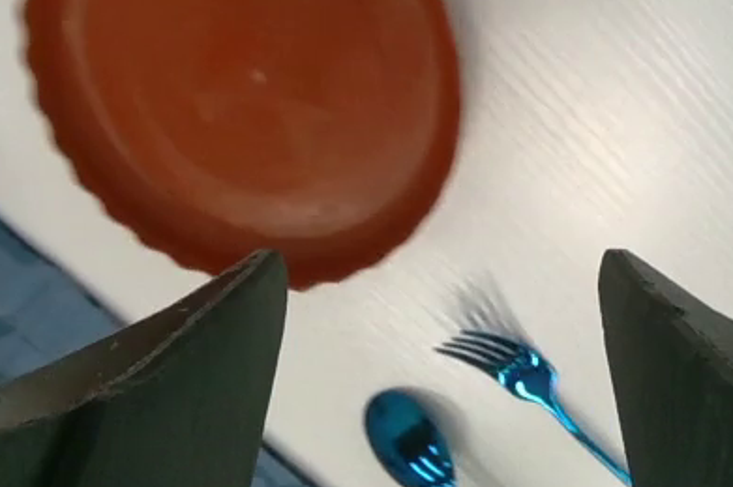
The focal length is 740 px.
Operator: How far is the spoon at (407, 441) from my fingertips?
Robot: 21.9cm
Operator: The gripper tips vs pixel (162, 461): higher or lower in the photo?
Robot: higher
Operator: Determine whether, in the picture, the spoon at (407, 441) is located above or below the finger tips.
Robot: below
